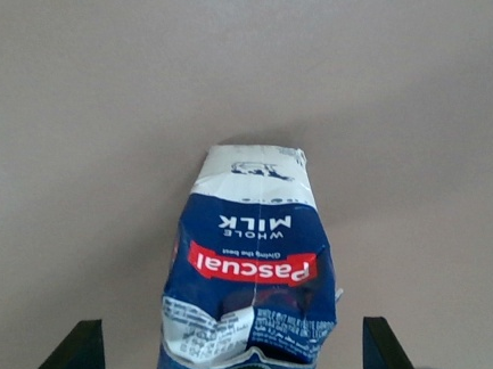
> Say how far the tool tip is from the milk at [248, 289]. [centimeters] Number only.
1.5
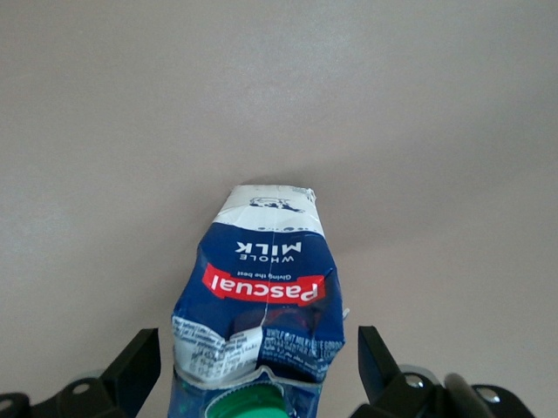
> Say how far the tool tip is from the green cap at [253, 402]. [centimeters] Number only.
4.1
